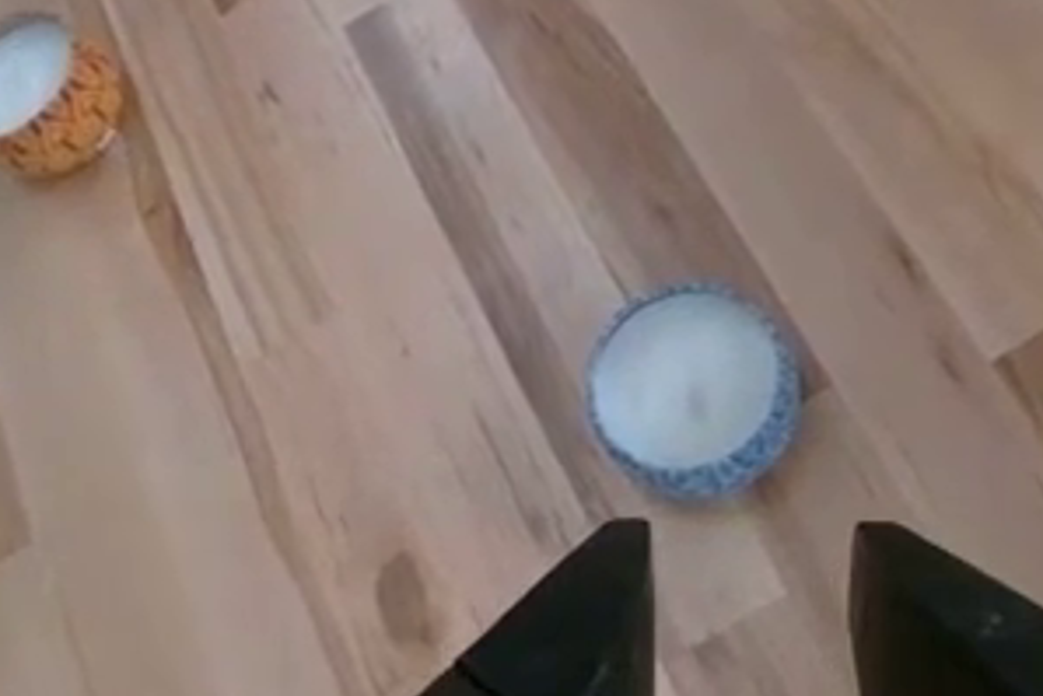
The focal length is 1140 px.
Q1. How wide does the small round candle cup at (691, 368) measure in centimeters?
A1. 6.4

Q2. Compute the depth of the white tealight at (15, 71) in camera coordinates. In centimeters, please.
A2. 43.4

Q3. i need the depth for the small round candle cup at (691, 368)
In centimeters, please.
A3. 33.8

